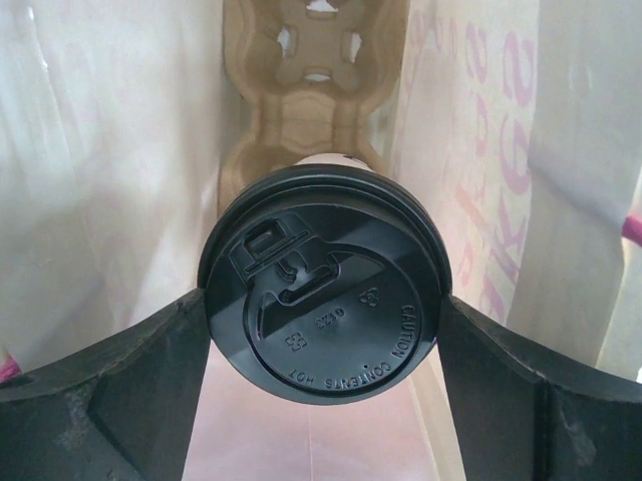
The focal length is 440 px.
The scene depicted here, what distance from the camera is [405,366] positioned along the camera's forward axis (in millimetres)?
140

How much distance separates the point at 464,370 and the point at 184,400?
0.244ft

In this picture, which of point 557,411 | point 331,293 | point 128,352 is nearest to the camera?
point 557,411

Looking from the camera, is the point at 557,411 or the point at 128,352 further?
the point at 128,352

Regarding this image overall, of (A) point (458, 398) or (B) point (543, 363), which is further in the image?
(A) point (458, 398)

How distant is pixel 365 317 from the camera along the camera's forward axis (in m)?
0.138

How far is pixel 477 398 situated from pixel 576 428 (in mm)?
41

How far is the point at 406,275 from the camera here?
13.2 centimetres

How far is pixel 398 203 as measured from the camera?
0.440ft

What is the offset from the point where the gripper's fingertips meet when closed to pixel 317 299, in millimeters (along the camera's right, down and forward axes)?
(-2, -1, -10)

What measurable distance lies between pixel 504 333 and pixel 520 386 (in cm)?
2.4

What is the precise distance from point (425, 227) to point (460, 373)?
4.4cm

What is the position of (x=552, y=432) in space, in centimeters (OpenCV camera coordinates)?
(3.7, 3.1, 6.8)

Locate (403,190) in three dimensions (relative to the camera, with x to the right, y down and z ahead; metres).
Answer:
(0.027, -0.016, 0.138)

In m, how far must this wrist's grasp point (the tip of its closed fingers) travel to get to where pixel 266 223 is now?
0.035

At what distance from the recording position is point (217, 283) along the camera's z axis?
0.137m

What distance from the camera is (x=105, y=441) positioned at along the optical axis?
76 millimetres

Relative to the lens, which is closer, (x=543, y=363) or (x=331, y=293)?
(x=543, y=363)

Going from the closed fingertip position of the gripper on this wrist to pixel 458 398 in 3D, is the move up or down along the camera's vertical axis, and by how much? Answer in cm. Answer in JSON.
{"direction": "down", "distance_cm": 2.3}

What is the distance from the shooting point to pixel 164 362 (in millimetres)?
102

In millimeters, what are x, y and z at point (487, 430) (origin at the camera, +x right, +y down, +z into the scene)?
(37, 43, 95)

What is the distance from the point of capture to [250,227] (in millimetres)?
132

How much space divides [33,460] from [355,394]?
0.103m

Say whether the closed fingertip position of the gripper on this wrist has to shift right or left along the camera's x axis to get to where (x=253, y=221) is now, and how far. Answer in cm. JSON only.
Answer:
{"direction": "left", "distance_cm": 2.1}

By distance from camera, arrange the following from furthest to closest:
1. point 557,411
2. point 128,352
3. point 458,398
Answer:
1. point 458,398
2. point 128,352
3. point 557,411

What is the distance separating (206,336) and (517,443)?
9.2 cm

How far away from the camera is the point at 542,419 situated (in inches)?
2.77
